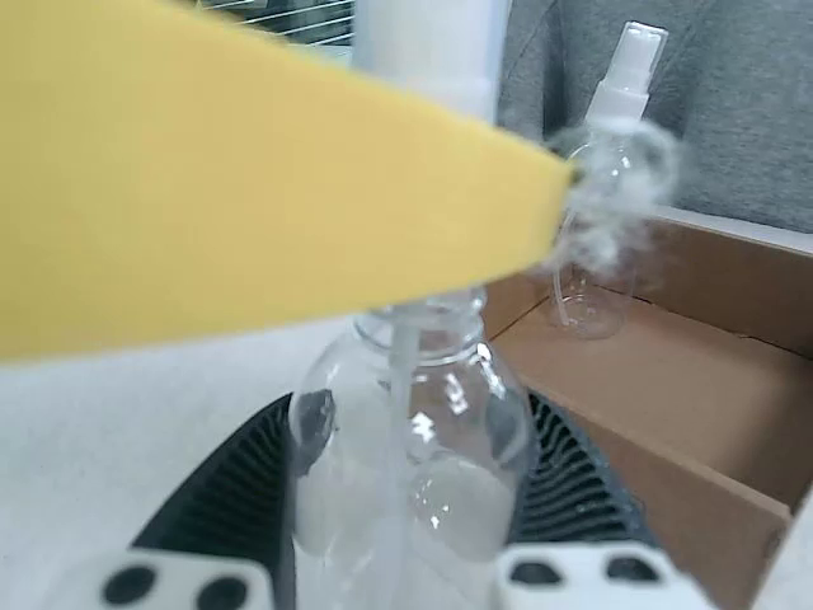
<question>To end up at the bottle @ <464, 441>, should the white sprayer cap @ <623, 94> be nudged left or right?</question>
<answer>Left</answer>
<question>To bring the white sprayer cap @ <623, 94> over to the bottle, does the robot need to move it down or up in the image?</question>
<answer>Down</answer>
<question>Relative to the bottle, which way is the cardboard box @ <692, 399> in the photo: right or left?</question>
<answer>Right</answer>
